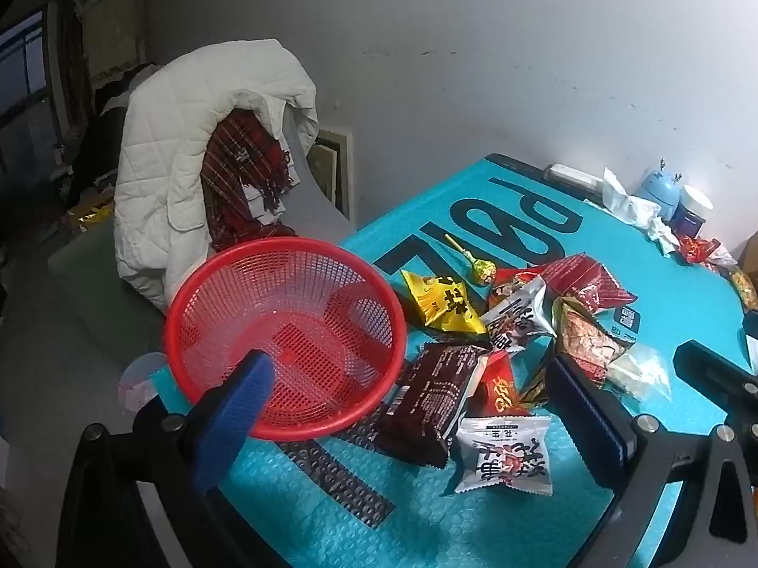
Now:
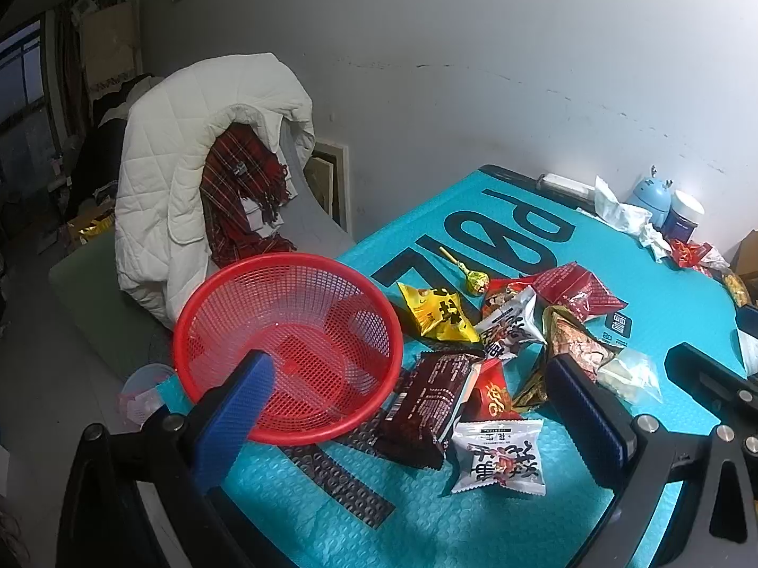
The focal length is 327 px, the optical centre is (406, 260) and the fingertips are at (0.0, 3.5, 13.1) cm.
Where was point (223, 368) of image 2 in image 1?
[218, 358]
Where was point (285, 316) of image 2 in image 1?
[284, 304]
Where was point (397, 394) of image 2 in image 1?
[400, 387]
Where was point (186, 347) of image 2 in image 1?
[178, 334]
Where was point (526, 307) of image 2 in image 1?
[535, 298]
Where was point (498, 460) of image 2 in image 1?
[504, 458]
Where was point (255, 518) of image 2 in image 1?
[249, 516]
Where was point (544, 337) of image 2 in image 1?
[554, 329]
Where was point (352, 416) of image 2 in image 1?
[351, 410]
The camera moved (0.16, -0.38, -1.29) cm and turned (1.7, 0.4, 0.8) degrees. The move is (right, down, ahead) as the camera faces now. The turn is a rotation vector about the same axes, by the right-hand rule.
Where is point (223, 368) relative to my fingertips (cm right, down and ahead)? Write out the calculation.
Match in image 1: (218, 358)
Lens distortion: too large to triangulate
Estimated depth ~ 24.0 cm
Right of the camera ~ -15.9 cm
Down from the camera ~ 9.5 cm
Offset = (right, down, depth) - fingertips = (-15.9, 9.5, 24.0) - (0.0, 3.5, 13.1) = (-15.9, 6.0, 10.9) cm
Between the fingers? no
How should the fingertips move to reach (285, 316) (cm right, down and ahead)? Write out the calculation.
Match in image 1: (284, 304)
Lens distortion: small
Corrected for the turn = (284, 304) rotated by (-1.7, -0.4, -0.8) degrees = (282, 316)
Shift in x = 282 - 285 = -3 px, too small to triangulate
Estimated depth ~ 30.2 cm
Right of the camera ~ -11.8 cm
Down from the camera ~ 5.6 cm
Offset = (right, down, depth) - fingertips = (-11.8, 5.6, 30.2) - (0.0, 3.5, 13.1) = (-11.8, 2.1, 17.1) cm
Between the fingers? no
